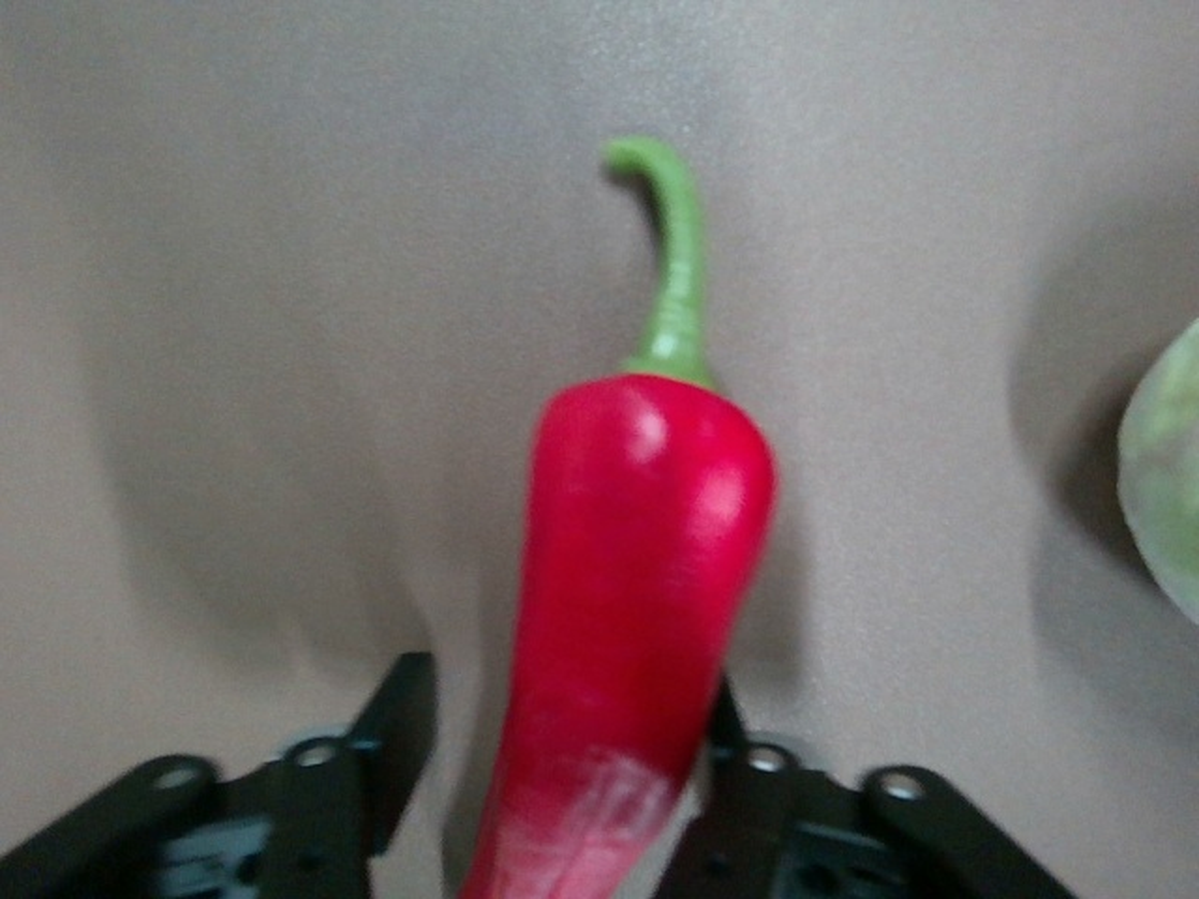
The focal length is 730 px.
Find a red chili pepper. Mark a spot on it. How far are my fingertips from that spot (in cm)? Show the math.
Where the fingertips would meet: pixel (559, 732), depth ≈ 16.4 cm
Red chili pepper: pixel (651, 495), depth ≈ 10.8 cm
Ahead = object depth − fingertip depth = 10.8 − 16.4 = -5.6 cm
Right of the fingertips ≈ 1.7 cm
Down from the fingertips ≈ -5.7 cm
Straight-line distance = √(ahead² + right² + down²) = √((-5.6)² + 1.7² + (-5.7)²) = 8.2 cm
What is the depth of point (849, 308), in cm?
13.8
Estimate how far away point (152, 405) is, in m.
0.142
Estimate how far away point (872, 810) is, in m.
0.105
